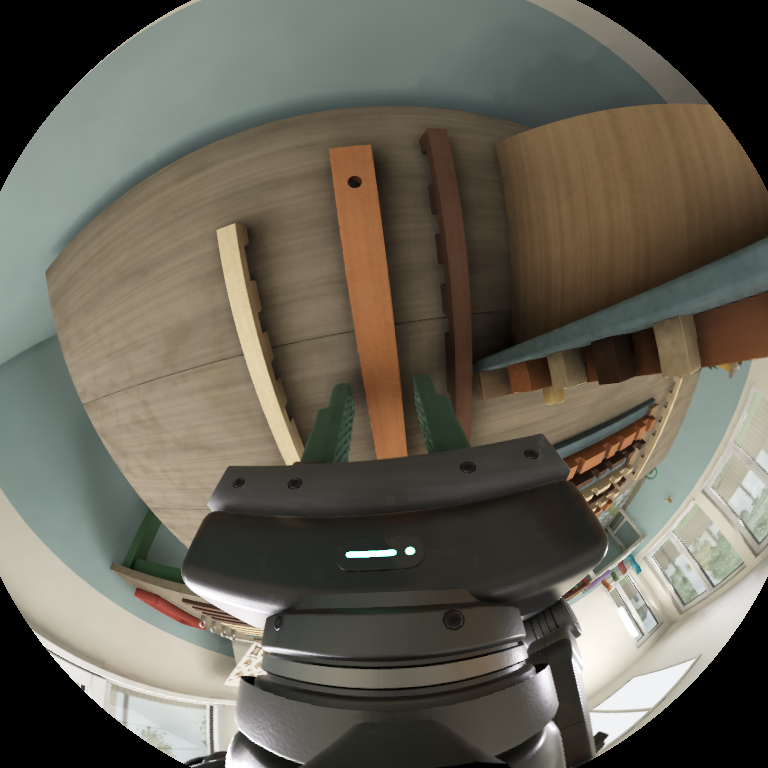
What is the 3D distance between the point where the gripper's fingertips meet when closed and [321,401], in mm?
44

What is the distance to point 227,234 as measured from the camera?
0.342 ft

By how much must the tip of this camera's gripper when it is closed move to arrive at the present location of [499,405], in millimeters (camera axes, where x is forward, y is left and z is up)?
(36, -96, -12)

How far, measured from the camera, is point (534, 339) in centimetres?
10.1

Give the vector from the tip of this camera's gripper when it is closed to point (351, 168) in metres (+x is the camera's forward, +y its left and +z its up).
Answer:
(-0.064, 0.016, 0.116)

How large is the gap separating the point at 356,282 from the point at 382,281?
14 millimetres

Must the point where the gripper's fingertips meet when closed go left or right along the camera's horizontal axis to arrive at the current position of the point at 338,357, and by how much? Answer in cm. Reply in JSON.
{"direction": "left", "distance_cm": 2.9}

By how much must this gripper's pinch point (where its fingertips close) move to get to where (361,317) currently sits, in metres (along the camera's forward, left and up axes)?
(-0.027, 0.012, 0.041)

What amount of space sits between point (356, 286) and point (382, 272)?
0.051 feet

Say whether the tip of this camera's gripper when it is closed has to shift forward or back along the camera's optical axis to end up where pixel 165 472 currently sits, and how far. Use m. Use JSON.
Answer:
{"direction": "forward", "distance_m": 0.019}

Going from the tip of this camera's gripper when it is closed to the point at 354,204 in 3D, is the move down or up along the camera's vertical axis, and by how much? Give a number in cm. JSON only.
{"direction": "up", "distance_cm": 9.7}

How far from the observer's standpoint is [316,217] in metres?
0.124

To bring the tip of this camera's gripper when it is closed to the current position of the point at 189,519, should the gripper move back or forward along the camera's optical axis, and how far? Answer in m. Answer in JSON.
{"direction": "forward", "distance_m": 0.051}

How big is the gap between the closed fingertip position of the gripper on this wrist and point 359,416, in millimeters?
32

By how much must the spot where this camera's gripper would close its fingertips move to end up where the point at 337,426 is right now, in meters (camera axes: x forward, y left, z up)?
(-0.046, 0.021, -0.014)

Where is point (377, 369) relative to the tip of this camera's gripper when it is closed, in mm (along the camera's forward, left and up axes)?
(-13, 3, 14)

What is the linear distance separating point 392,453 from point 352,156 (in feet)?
0.617

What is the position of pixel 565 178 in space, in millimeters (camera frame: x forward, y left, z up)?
(75, -89, 101)

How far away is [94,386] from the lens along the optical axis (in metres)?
0.133

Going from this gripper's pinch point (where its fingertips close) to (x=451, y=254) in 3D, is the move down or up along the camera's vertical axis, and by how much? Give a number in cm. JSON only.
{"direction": "up", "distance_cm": 7.7}
